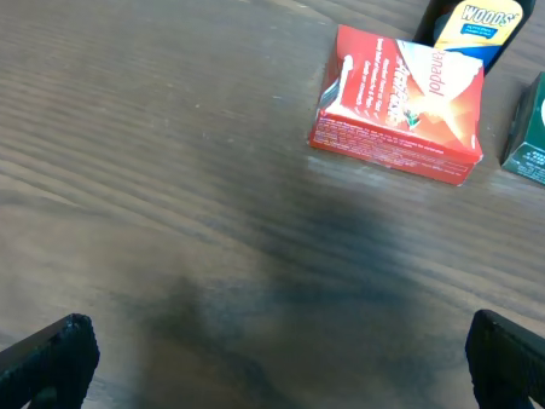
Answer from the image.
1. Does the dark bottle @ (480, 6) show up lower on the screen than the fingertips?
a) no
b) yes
a
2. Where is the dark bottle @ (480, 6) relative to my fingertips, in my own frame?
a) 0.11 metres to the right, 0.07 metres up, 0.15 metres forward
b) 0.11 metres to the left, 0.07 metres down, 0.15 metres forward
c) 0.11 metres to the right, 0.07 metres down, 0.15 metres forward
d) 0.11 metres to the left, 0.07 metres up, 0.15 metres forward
a
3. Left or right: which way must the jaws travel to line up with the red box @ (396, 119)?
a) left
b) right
b
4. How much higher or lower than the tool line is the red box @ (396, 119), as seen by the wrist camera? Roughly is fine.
0.02 metres up.
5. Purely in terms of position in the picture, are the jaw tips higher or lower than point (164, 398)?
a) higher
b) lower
a
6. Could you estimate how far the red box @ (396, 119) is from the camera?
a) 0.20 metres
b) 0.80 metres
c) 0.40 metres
a
